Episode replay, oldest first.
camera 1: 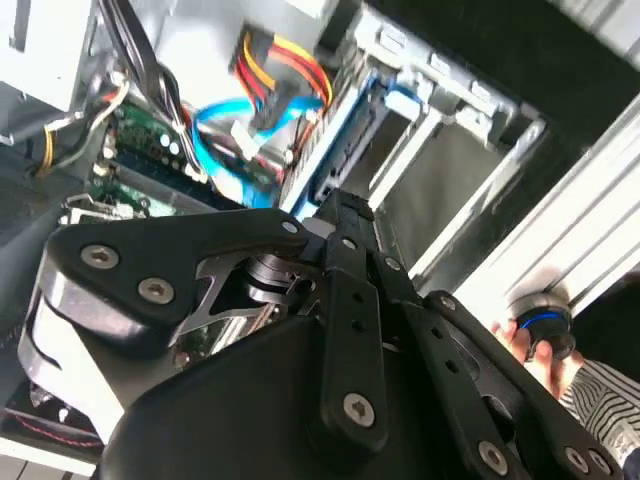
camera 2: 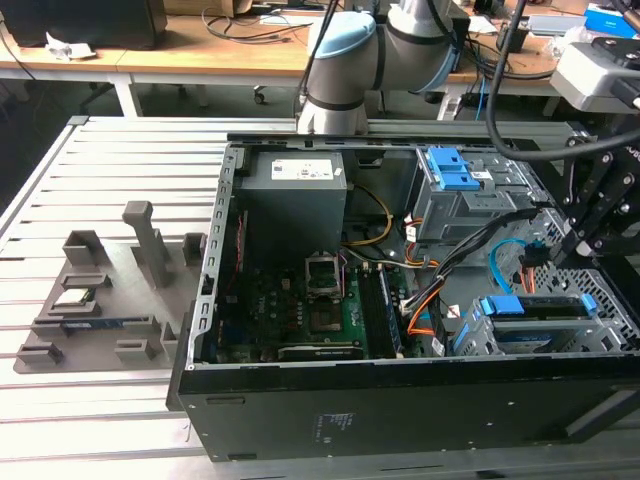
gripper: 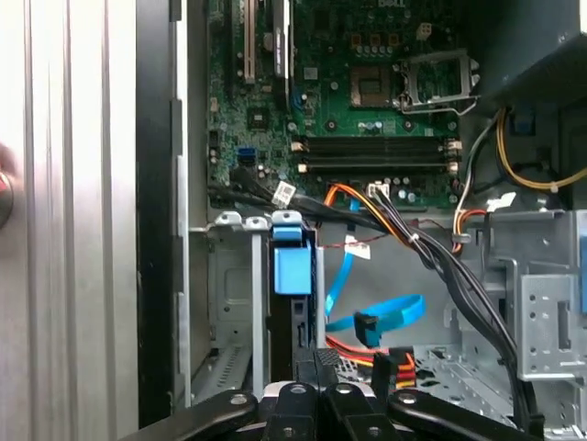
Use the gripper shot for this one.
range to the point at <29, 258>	372mm
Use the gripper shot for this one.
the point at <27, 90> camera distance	375mm
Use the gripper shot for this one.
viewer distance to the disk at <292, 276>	213mm
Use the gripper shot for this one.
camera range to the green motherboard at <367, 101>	354mm
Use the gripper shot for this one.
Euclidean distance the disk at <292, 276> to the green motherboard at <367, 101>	218mm
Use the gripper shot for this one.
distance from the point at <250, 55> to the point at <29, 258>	305mm
